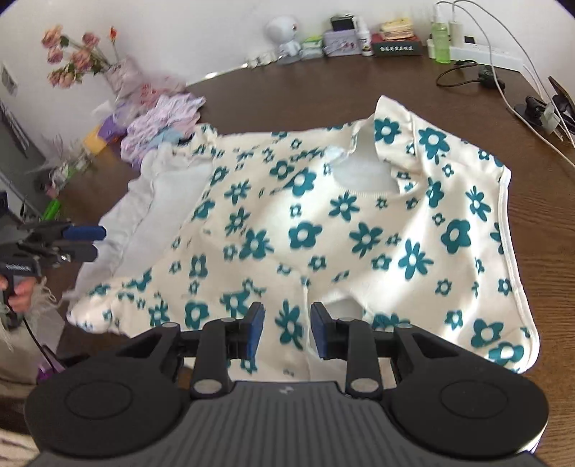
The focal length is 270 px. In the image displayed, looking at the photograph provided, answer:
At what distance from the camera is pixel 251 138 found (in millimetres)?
325

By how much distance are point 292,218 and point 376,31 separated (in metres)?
0.556

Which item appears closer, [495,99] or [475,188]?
[475,188]

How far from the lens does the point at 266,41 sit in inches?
23.14

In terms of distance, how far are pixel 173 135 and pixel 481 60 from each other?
2.038 ft

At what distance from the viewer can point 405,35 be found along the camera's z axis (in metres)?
0.404

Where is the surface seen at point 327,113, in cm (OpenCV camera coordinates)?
(5.5, -18.4, 34.5)

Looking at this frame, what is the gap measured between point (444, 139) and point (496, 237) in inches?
3.81

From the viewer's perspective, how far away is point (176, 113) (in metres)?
0.464

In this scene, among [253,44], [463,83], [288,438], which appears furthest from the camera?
[253,44]

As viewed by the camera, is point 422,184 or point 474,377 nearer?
point 474,377

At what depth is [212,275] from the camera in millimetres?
228

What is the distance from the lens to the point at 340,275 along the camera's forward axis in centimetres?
18.8

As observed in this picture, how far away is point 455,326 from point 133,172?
54.6 centimetres

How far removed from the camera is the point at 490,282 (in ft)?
0.489

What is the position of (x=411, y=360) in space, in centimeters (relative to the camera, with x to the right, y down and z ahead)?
(3.4, 3.2, 6.4)

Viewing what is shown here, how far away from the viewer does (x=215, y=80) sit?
0.667 metres

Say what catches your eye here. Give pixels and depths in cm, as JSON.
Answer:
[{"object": "dark wooden table", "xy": [413, 82], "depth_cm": 34.4}]
